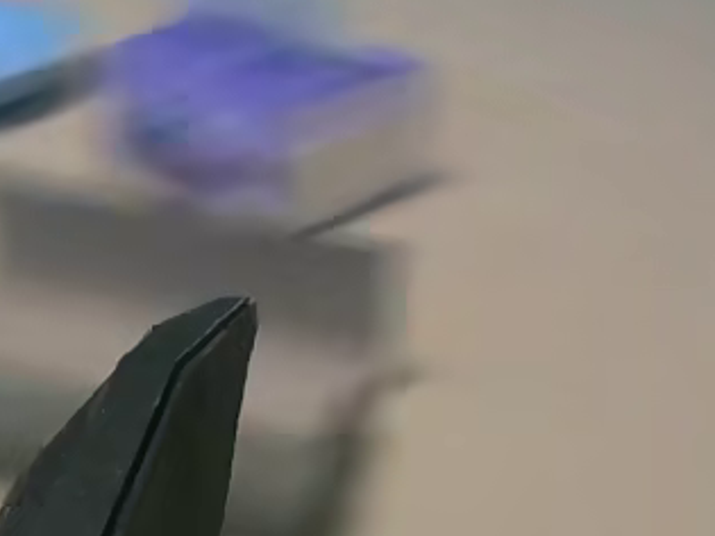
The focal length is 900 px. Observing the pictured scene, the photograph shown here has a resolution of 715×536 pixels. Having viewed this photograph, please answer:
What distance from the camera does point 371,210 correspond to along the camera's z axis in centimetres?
40.9

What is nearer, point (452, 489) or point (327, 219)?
point (452, 489)

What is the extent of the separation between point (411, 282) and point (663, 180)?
0.586 feet

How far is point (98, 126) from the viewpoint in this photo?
47.2 centimetres

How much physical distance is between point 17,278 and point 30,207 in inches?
1.26

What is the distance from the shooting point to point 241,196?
0.38 meters

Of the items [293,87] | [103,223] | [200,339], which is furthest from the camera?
[293,87]

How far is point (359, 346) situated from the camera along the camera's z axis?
302 millimetres

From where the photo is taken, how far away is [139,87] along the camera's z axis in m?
0.40

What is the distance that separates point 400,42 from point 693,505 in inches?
17.83

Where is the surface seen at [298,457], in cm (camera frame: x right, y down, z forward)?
(-1.4, 4.8, 22.7)

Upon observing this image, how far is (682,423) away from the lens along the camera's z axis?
0.29m

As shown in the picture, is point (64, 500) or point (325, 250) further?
point (325, 250)

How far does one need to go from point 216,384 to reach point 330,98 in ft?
0.92

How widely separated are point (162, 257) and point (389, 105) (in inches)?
5.78

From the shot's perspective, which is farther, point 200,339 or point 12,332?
point 12,332

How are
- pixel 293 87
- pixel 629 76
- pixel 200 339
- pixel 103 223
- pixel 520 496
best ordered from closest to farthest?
pixel 200 339, pixel 520 496, pixel 103 223, pixel 293 87, pixel 629 76

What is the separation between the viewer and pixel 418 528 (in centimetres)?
24.4

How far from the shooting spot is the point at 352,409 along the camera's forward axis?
280 mm

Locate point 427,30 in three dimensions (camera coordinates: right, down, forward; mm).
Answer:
(55, -181, 676)

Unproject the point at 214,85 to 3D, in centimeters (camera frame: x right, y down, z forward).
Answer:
(-6.0, -7.8, 38.3)

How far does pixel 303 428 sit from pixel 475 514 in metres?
0.06

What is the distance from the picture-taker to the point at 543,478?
263 mm
